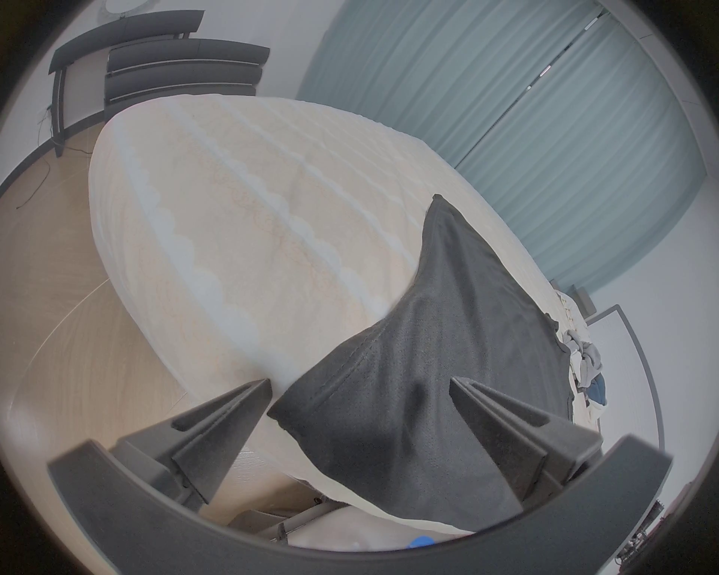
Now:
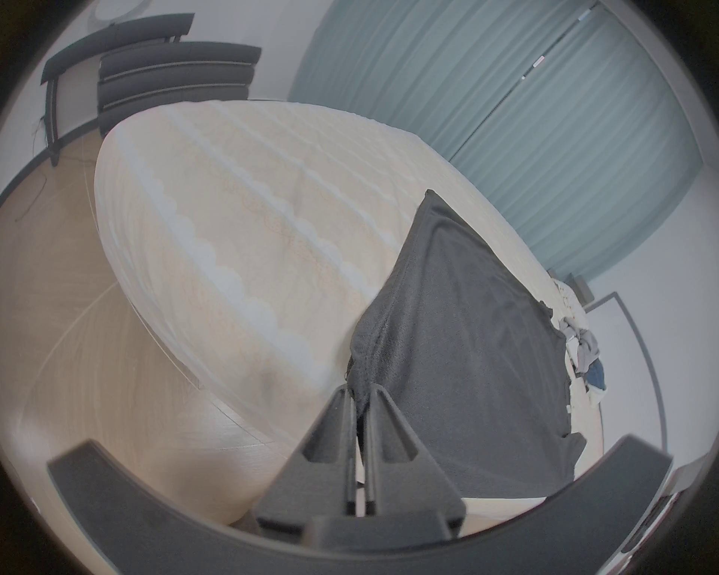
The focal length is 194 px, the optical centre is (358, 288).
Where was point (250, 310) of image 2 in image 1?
[229, 322]
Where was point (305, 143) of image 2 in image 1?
[308, 140]
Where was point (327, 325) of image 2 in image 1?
[320, 342]
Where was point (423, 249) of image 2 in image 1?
[431, 256]
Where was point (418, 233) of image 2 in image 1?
[425, 239]
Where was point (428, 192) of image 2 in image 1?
[436, 197]
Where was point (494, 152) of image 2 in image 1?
[500, 160]
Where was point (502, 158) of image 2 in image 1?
[508, 167]
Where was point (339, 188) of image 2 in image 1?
[342, 186]
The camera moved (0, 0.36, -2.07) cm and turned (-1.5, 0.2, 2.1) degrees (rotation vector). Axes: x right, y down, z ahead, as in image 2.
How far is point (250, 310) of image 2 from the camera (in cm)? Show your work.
In image 1: (229, 322)
Lens distortion: too large to triangulate
Estimated depth ≈ 10.8 cm
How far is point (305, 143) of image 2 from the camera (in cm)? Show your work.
In image 1: (308, 140)
Lens distortion: too large to triangulate
Estimated depth ≈ 24.5 cm
